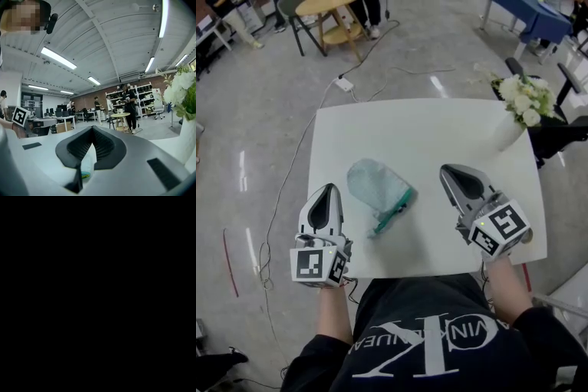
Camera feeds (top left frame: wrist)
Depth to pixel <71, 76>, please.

approx. 2.88 m

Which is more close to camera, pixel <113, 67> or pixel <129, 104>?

pixel <129, 104>

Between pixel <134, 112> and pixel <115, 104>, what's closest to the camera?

pixel <134, 112>

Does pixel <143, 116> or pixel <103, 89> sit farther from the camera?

pixel <103, 89>

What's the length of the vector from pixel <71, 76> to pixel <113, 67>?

approx. 2.35 m

